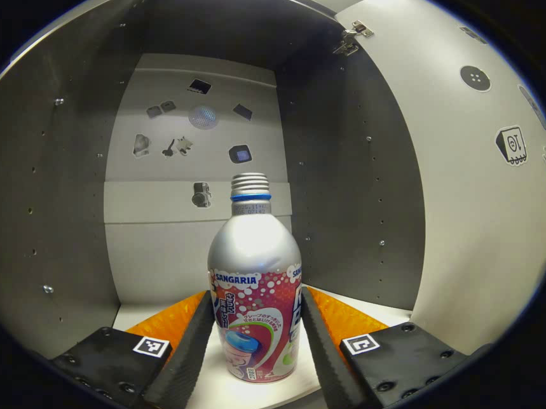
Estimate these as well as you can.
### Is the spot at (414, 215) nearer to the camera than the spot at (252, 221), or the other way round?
The spot at (252, 221)

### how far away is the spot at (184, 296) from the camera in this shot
Around 11.5in

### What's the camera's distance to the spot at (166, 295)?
Around 10.9in

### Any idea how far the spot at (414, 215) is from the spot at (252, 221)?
Around 7.9in

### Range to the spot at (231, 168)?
Around 14.2in

